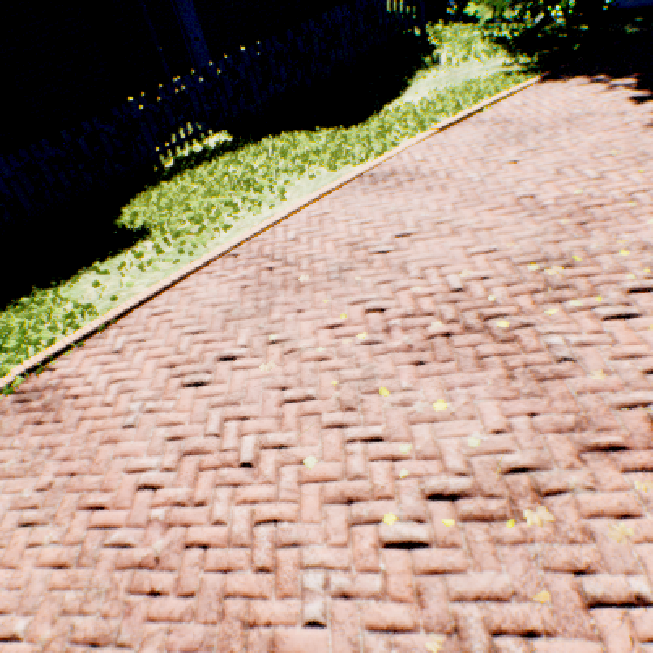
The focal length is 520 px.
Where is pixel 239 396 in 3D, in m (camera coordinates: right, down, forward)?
(-0.80, 0.63, 4.53)

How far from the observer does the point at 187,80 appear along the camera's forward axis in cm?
1029

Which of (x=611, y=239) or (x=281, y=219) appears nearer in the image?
(x=611, y=239)

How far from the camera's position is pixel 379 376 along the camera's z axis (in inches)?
172

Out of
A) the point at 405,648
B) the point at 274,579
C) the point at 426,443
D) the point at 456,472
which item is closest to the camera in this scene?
the point at 405,648

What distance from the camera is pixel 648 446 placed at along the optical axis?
340cm

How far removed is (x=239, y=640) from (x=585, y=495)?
2.21 meters

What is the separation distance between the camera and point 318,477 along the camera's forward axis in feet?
12.0

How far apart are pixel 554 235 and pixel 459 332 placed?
72.2 inches

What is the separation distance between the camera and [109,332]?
5.89m

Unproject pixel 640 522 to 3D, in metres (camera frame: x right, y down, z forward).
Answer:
(1.73, 1.10, 3.02)

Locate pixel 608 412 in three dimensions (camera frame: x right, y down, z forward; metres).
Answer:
(1.87, 0.59, 3.67)

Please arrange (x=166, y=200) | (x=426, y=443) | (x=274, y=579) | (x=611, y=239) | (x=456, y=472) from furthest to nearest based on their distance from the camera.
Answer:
(x=166, y=200)
(x=611, y=239)
(x=426, y=443)
(x=456, y=472)
(x=274, y=579)

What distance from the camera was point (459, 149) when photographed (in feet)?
27.0

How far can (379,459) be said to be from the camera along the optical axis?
3691 millimetres

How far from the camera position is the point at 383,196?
7354mm

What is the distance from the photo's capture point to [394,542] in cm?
316

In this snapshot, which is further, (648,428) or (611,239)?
(611,239)

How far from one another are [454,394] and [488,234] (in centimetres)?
254

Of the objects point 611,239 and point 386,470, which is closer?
point 386,470

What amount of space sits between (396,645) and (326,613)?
42 cm

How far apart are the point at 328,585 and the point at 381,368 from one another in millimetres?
1923

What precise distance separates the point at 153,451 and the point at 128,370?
132 cm
